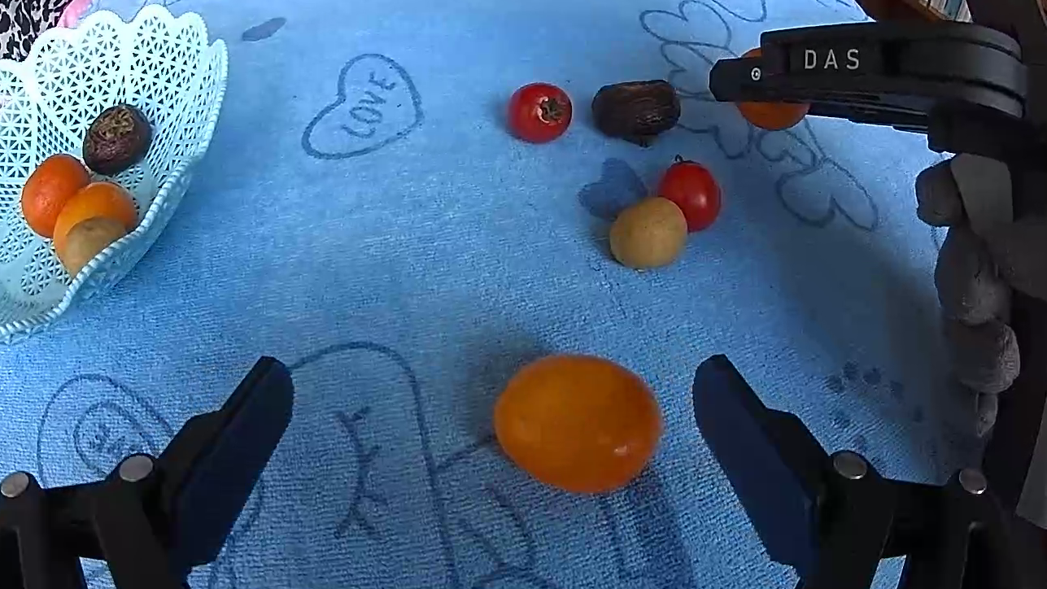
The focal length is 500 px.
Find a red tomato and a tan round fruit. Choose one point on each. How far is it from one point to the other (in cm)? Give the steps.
Red tomato: at (536, 109), depth ≈ 21.1 cm
Tan round fruit: at (649, 234), depth ≈ 16.8 cm
Gap in the image plane ≈ 6.4 cm
Depth gap = 21.1 − 16.8 = 4.3 cm
Total distance = √(gap in the image plane² + depth gap²) = √(6.4² + 4.3²) = 7.7 cm
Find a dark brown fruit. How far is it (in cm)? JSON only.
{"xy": [116, 138], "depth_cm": 19.5}
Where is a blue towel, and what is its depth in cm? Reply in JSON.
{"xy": [364, 230], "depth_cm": 19.0}
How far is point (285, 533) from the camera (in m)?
0.11
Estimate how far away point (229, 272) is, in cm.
17.5
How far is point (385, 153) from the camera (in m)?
0.22
